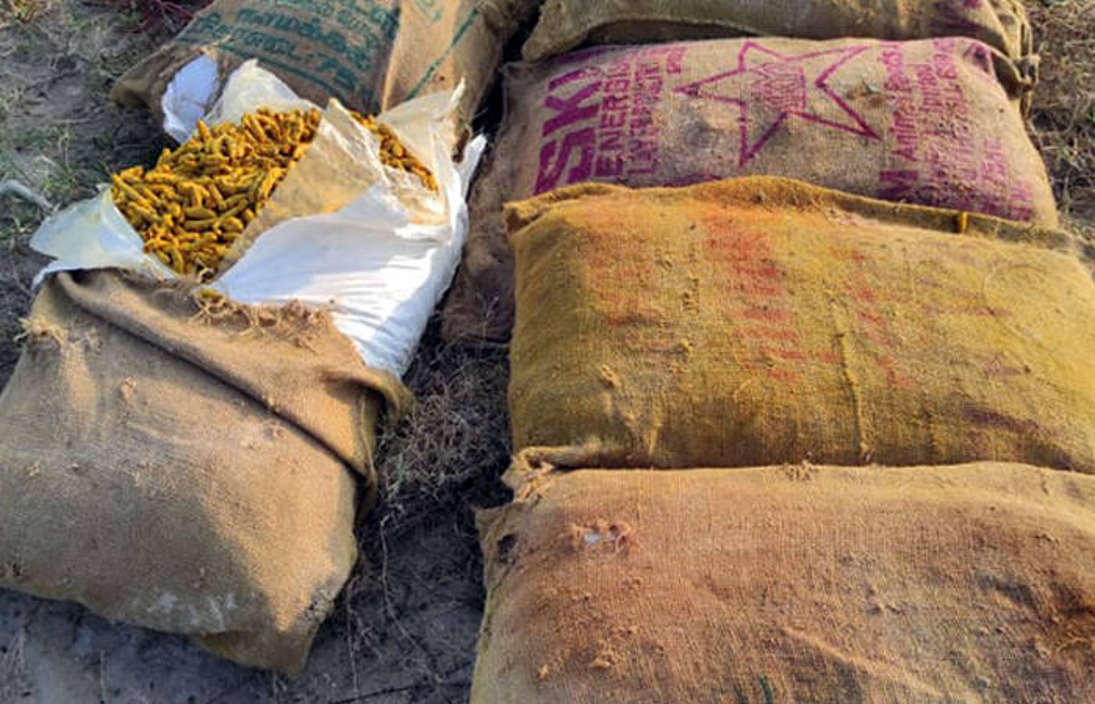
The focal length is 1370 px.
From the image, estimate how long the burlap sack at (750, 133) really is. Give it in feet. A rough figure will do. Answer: 3 feet
